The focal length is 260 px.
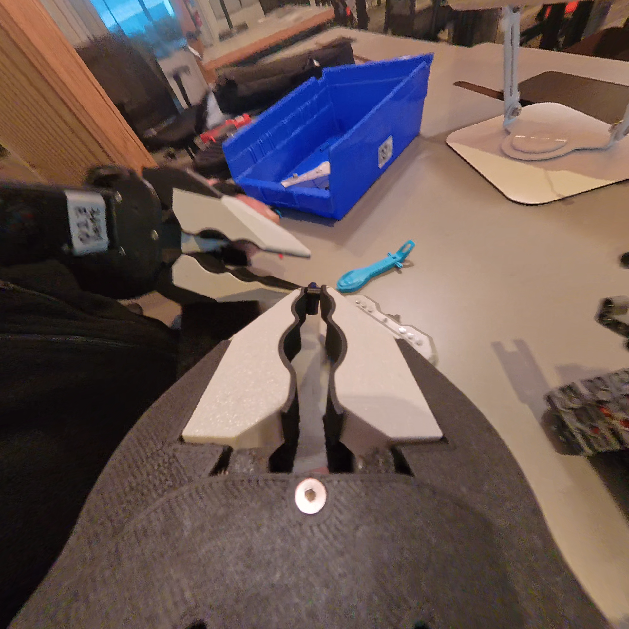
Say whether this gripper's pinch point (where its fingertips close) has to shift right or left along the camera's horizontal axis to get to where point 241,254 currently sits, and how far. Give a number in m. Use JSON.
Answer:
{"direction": "left", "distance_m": 0.062}

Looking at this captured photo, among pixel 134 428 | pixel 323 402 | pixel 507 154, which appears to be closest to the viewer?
pixel 134 428

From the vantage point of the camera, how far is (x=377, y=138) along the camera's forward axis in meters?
0.365

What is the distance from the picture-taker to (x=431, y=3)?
206.1cm

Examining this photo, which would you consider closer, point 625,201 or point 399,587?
point 399,587

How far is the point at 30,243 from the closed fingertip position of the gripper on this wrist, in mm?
162

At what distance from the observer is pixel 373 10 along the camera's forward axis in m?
4.411

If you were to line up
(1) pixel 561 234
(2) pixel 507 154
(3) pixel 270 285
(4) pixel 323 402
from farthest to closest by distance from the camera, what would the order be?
(2) pixel 507 154 > (1) pixel 561 234 > (4) pixel 323 402 > (3) pixel 270 285

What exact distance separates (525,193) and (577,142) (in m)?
0.113

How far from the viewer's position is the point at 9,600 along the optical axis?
0.493ft

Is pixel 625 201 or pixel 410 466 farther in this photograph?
pixel 625 201

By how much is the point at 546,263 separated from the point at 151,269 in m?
0.358

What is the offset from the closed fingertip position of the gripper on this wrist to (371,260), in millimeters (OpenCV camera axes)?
(70, -52, 174)

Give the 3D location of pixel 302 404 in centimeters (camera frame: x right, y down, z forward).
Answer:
(-1.1, 8.4, 24.4)

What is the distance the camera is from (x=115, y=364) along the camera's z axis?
9.20 inches

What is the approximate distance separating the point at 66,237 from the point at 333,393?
7.94 inches

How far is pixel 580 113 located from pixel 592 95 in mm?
64

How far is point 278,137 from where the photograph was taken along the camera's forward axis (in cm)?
47.5

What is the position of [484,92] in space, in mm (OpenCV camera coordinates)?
(320, -420, 499)

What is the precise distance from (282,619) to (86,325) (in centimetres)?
27.7

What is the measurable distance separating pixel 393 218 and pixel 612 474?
0.314 metres

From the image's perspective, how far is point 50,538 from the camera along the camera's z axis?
16.8 cm

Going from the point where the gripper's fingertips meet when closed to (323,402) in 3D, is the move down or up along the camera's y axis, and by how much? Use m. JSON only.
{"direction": "down", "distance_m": 0.095}

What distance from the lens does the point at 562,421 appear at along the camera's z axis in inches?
6.72

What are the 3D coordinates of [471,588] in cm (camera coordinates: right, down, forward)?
(2.3, 4.1, 3.9)

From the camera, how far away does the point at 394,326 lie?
229 millimetres

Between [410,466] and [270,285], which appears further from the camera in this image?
[270,285]
